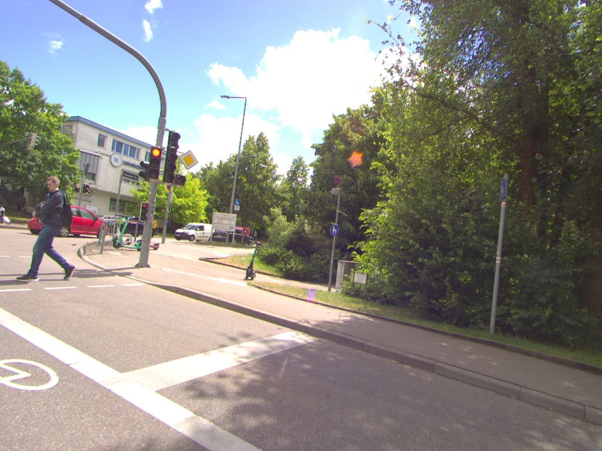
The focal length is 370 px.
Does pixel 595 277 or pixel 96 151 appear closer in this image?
pixel 595 277

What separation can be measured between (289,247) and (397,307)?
11.6m

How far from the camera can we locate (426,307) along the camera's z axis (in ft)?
26.6

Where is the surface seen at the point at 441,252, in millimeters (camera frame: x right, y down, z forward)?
(3102, 578, 8047)

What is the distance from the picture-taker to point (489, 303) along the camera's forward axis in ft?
25.7

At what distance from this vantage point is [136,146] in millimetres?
46032

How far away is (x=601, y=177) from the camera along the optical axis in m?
6.88

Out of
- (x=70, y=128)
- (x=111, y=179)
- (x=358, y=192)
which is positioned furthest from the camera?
(x=111, y=179)

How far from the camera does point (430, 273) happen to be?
801 centimetres

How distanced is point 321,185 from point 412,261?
62.4 ft

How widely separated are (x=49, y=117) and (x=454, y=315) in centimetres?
3772

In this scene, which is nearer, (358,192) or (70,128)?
(358,192)

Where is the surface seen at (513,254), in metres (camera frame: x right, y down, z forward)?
(4.45, 0.59, 7.56)

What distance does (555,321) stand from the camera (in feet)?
23.7

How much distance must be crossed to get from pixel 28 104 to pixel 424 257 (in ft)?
112

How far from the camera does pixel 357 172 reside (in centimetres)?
2556

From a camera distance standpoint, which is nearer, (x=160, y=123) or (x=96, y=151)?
(x=160, y=123)

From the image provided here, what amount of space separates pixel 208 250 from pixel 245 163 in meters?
9.33

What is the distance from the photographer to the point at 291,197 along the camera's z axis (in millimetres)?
34340

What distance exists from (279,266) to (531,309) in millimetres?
13168

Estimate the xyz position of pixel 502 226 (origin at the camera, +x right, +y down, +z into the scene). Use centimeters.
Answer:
(431, 2, 775)

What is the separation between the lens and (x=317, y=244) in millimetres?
20943

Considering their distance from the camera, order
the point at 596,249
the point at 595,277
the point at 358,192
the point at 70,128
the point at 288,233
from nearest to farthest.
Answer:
the point at 596,249 → the point at 595,277 → the point at 288,233 → the point at 358,192 → the point at 70,128
